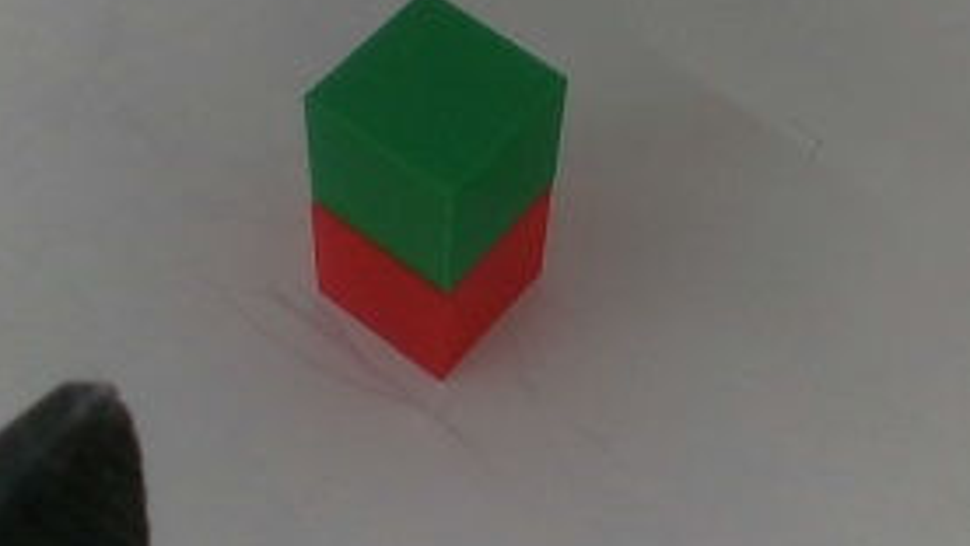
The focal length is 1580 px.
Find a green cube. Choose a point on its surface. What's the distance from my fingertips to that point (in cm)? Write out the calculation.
Where the fingertips would meet: at (621, 505), depth ≈ 11.9 cm
Green cube: at (432, 117), depth ≈ 40.3 cm
Forward = object depth − fingertip depth = 40.3 − 11.9 = 28.4 cm
Right of the fingertips ≈ -3.0 cm
Down from the fingertips ≈ -2.2 cm
Distance = √(forward² + right² + down²) = √(28.4² + (-3.0)² + (-2.2)²) = 28.6 cm
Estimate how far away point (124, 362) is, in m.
0.465
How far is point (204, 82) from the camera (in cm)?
53.0
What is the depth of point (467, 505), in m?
0.448
